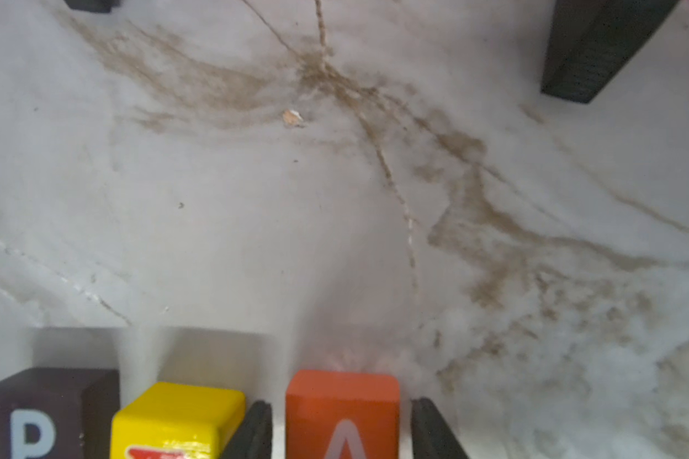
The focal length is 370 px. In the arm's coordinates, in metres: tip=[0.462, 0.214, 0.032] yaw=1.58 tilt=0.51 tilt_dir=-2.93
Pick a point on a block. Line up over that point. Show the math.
Block: pixel (343, 445)
Going straight down, the gripper lands at: (345, 421)
Offset right in the image: about 0.000 m
Offset up in the image: about -0.002 m
Image right, in the arm's axes = (cos(yaw), sin(yaw)) = (cos(1.58), sin(1.58)) = (-0.009, 1.000)
Image up, in the arm's axes = (-sin(yaw), cos(yaw)) = (-1.000, -0.009)
Move = offset right * image right + offset up * image up = 0.000 * (-0.009, 1.000) + (-0.002) * (-1.000, -0.009) = (0.002, 0.000) m
New position = tip + move = (0.462, 0.214) + (0.002, 0.000) = (0.464, 0.214) m
Length of the move = sqrt(0.002^2 + 0.000^2) = 0.002 m
Already lined up (within 0.02 m)? 0.002 < 0.02, so yes
